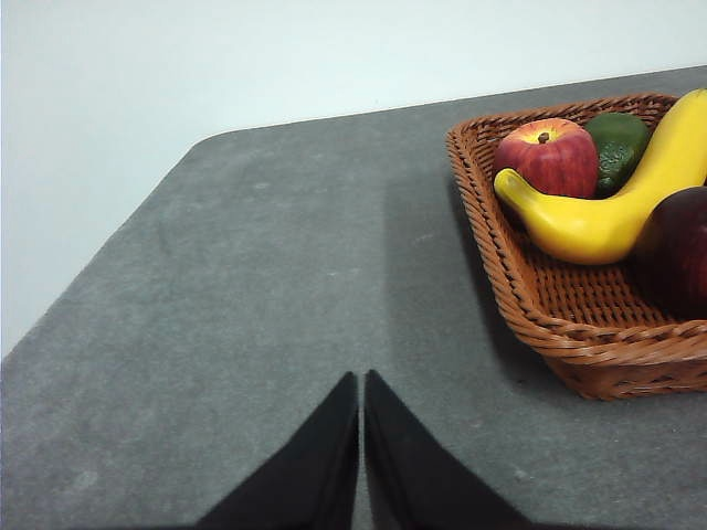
Q: What depth would a depth sensor at the camera report for the point at (119, 387)?
A: 30.5 cm or so.
Q: distance from camera to the point at (631, 207)?
A: I'd say 29.5 cm.
Q: How much farther off is the point at (1, 126) than the point at (514, 469)?
A: It's 48.6 cm farther away.
Q: Could you estimate how far the avocado at (618, 147) is from the camera?
A: The depth is 35.4 cm.
Q: How far away from the viewer does the point at (200, 351) sit?
A: About 32.2 cm from the camera.
Q: What's the camera depth reading for the point at (445, 104)?
A: It's roughly 68.8 cm from the lens.
Q: Find the depth of the point at (412, 255).
A: Estimated at 38.0 cm.
